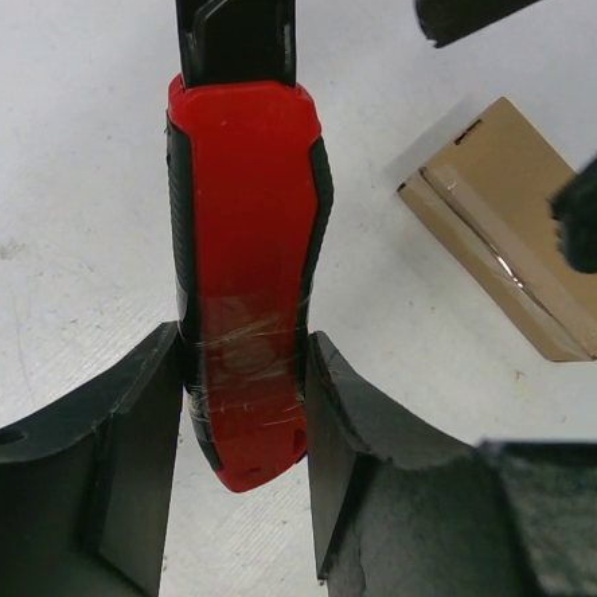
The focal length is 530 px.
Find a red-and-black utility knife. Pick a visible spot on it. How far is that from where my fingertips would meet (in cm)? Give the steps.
Where the fingertips would meet: pixel (242, 341), depth: about 14.9 cm
Red-and-black utility knife: pixel (246, 153), depth: about 10.0 cm
Forward = object depth - fingertip depth = 10.0 - 14.9 = -4.9 cm
Right of the fingertips: about 0.2 cm
Down from the fingertips: about -4.1 cm
Distance = sqrt(forward^2 + right^2 + down^2) = sqrt((-4.9)^2 + 0.2^2 + (-4.1)^2) = 6.4 cm
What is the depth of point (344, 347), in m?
0.389
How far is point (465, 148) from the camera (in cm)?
37.1
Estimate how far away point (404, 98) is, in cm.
43.4
